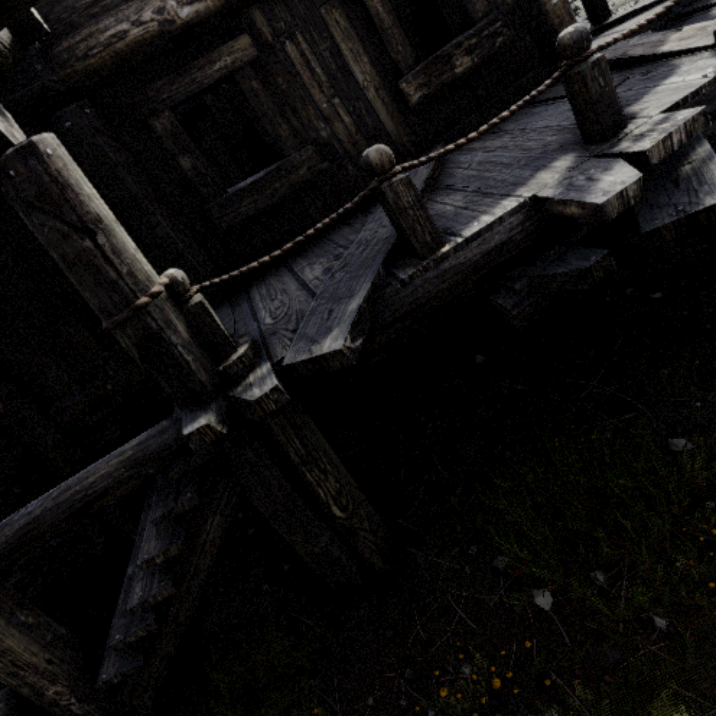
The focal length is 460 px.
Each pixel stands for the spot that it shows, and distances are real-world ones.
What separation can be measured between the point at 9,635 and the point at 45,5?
514 centimetres

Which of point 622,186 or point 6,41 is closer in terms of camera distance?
point 622,186

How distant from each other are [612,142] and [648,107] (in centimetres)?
52

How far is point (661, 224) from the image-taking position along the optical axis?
296 cm

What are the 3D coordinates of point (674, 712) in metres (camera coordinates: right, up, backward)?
(1.54, -1.73, -2.33)

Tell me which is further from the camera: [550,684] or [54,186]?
[550,684]

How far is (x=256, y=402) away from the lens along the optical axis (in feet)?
8.98

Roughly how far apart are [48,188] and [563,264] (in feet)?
10.5

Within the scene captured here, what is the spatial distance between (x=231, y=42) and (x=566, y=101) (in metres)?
3.26

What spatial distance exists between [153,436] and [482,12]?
5271mm

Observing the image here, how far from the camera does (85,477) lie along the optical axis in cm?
302

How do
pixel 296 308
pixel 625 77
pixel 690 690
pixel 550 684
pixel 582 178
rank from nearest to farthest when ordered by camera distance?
pixel 690 690 → pixel 550 684 → pixel 582 178 → pixel 296 308 → pixel 625 77

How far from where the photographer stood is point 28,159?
2.43m

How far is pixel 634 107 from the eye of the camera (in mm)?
3622

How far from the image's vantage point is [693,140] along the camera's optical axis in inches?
131

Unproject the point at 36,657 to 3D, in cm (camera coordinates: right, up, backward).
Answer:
(-238, -222, -325)

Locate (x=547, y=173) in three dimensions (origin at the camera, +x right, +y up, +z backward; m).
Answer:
(1.33, 1.30, -3.38)

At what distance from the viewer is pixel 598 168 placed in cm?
310

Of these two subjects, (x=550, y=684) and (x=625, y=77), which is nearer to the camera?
(x=550, y=684)

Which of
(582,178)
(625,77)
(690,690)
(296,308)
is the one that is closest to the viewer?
(690,690)

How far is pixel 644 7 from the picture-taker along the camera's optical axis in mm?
6650

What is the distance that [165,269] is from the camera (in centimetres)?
476

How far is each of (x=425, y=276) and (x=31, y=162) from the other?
7.94ft
